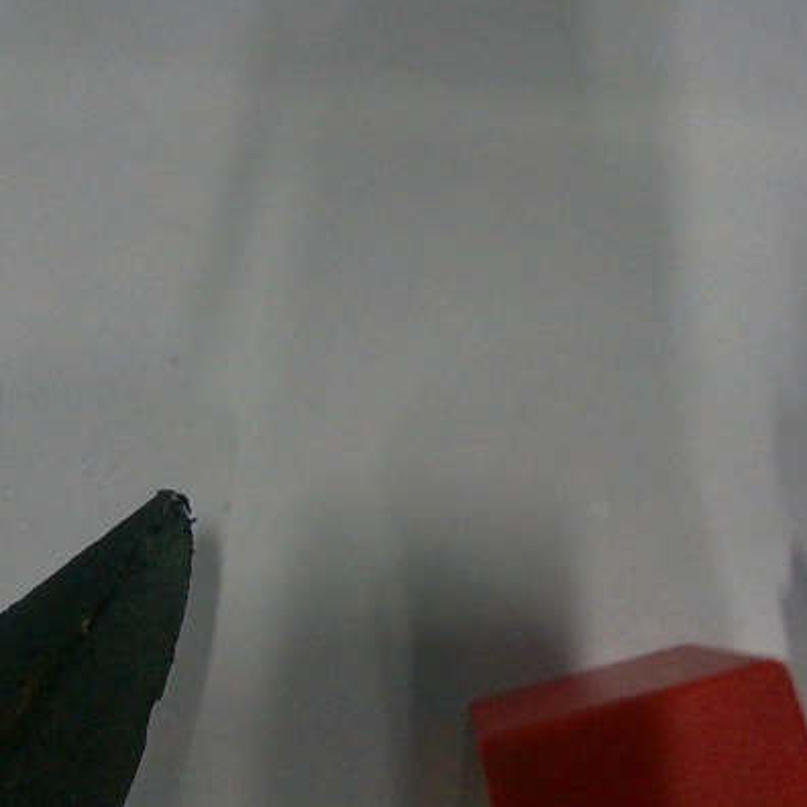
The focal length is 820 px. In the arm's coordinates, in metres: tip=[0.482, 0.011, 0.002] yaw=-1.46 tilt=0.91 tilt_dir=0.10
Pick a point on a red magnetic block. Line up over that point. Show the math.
Red magnetic block: at (655, 734)
Where the gripper would land: (514, 546)
Error right in the image: about 0.012 m
Error up in the image: about -0.022 m
Image right, in the arm's axes = (cos(yaw), sin(yaw)) = (cos(-1.46), sin(-1.46)) = (0.111, -0.994)
Image up, in the arm's axes = (-sin(yaw), cos(yaw)) = (0.994, 0.111)
Move = error right * image right + error up * image up = 0.012 * (0.111, -0.994) + (-0.022) * (0.994, 0.111) = (-0.021, -0.014) m
Goal = tip + move = (0.482, 0.011) + (-0.021, -0.014) = (0.461, -0.003) m
Distance to move = sqrt((-0.021)^2 + (-0.014)^2) = 0.025 m
Lined up before the move (within 0.02 m)? 0.025 >= 0.02, so no
